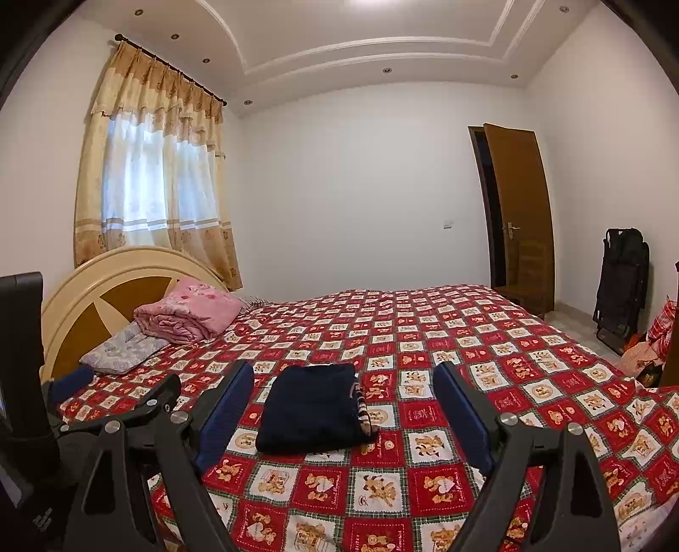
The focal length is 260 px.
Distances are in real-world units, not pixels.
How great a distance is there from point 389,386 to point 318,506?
0.361 meters

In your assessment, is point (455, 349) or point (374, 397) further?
point (455, 349)

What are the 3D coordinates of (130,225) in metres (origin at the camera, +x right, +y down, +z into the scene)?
(-1.240, -0.393, 1.118)

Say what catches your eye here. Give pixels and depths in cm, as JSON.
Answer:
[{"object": "bedspread", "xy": [467, 348], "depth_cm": 71.6}]

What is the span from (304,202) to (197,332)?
70.23 inches

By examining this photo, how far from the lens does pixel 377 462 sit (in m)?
0.365

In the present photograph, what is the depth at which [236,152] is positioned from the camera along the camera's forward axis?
240.8 centimetres

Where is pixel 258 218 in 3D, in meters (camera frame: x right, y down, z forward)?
(-0.881, -0.770, 2.568)

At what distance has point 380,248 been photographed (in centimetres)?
247.3

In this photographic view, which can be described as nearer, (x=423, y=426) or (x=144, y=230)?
(x=423, y=426)

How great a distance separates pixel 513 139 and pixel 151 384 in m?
3.356

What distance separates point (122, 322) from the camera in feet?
3.291

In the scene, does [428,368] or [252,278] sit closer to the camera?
[428,368]

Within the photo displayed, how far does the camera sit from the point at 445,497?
0.263 m

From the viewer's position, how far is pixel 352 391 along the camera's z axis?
1.581 feet

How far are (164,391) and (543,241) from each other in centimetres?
298.5

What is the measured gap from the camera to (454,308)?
1098 mm

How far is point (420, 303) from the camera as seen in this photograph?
1342 mm
